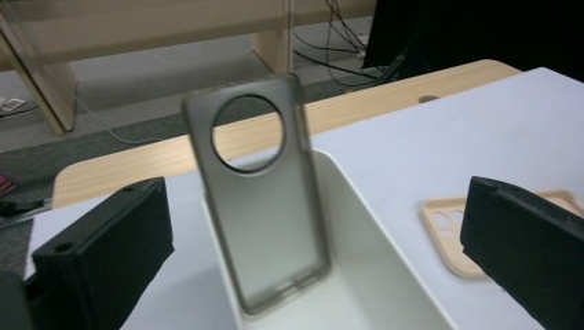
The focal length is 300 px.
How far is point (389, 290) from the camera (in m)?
0.179
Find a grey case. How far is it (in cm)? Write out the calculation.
Position in the image: (262, 201)
Edges: (209, 206), (316, 184)
Span in pixels = √((316 - 209)² + (206 - 184)²) = 109 px
Physical span ≈ 8.0 cm
Depth = focal length · physical span / span in pixels = 300 · 8.0 / 109 = 22.0 cm
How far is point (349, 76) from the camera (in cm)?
187.4
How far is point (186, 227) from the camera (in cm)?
28.5
